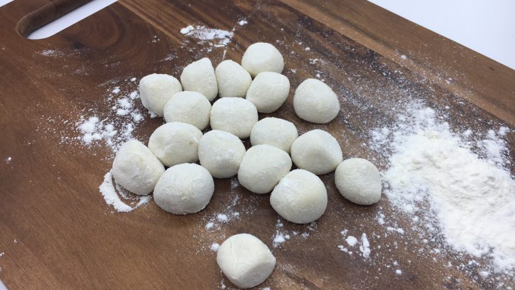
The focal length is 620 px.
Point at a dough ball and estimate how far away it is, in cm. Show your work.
Location: (184, 189)
Edges: (154, 199), (212, 180)
Size in the image = √((212 - 154)² + (199 - 180)²) = 61 px
Actual size ≈ 2.9 cm
Distance from the camera = focal length × actual size / size in the image = 620 × 2.9 / 61 = 29.5 cm
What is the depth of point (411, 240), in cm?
29.5
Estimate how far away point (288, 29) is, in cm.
38.6
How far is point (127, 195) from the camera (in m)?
0.307
